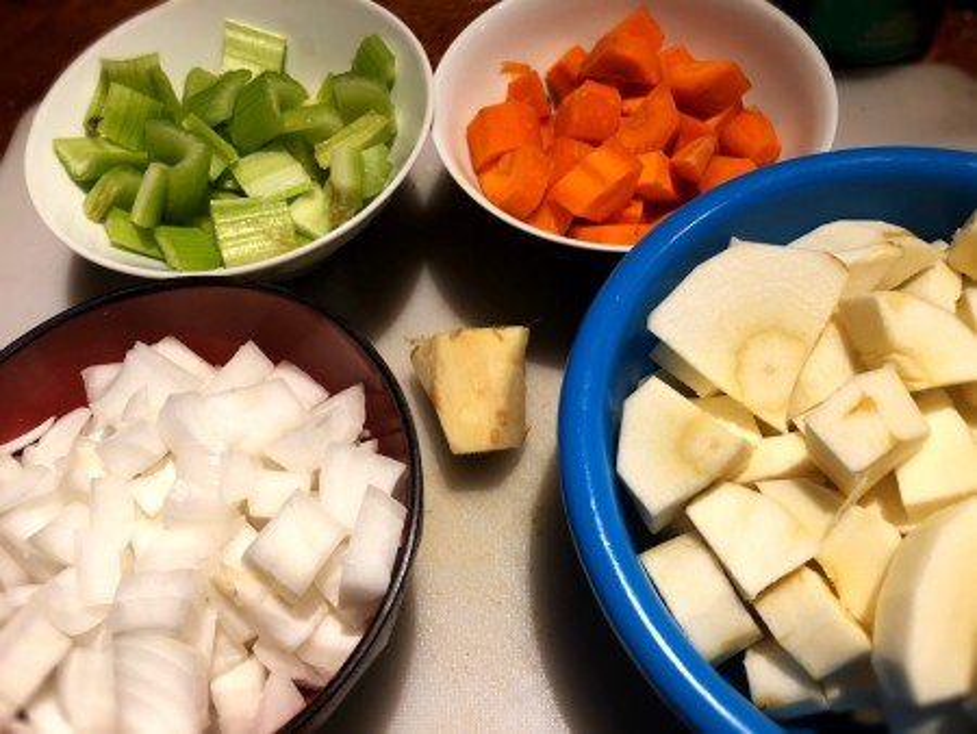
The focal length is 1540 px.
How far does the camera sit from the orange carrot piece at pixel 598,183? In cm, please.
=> 46.4 cm
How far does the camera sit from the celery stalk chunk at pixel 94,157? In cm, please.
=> 49.2 cm
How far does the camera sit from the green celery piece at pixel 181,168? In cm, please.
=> 47.8 cm
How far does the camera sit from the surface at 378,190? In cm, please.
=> 48.2 cm
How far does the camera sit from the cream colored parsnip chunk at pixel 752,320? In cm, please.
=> 39.5 cm
